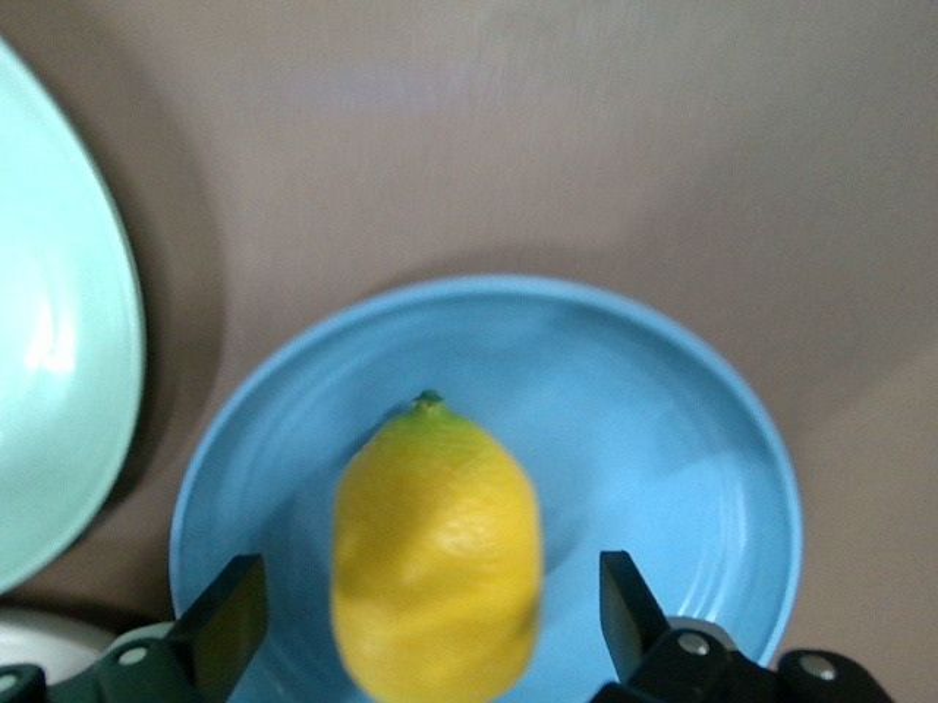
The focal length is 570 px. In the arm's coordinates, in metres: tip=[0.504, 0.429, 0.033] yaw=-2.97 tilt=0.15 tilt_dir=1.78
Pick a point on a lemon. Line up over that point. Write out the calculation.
Lemon: pixel (437, 571)
Where the gripper would land: (435, 560)
Error right in the picture ≈ 0.002 m
Error up in the picture ≈ 0.012 m
Picture right, in the arm's axes = (cos(yaw), sin(yaw)) = (cos(-2.97), sin(-2.97)) = (-0.985, -0.171)
Picture up, in the arm's axes = (-sin(yaw), cos(yaw)) = (0.171, -0.985)
Move = error right · picture right + error up · picture up = 0.002 · (-0.985, -0.171) + 0.012 · (0.171, -0.985) = (0.000, -0.012) m
Target = tip + move = (0.504, 0.429) + (0.000, -0.012) = (0.504, 0.417) m
Distance to move = √(0.000² + (-0.012)²) = 0.012 m
Lined up to begin with (within 0.02 m)? 0.012 < 0.02, so yes
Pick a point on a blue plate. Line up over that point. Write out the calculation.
Blue plate: pixel (650, 450)
Where the gripper would land: (435, 560)
Error right in the picture ≈ 0.068 m
Error up in the picture ≈ 0.023 m
Picture right, in the arm's axes = (cos(yaw), sin(yaw)) = (cos(-2.97), sin(-2.97)) = (-0.985, -0.171)
Picture up, in the arm's axes = (-sin(yaw), cos(yaw)) = (0.171, -0.985)
Move = error right · picture right + error up · picture up = 0.068 · (-0.985, -0.171) + 0.023 · (0.171, -0.985) = (-0.063, -0.034) m
Target = tip + move = (0.504, 0.429) + (-0.063, -0.034) = (0.441, 0.395) m
Distance to move = √((-0.063)² + (-0.034)²) = 0.072 m
Lined up to begin with (within 0.02 m)? 0.072 ≥ 0.02, so no
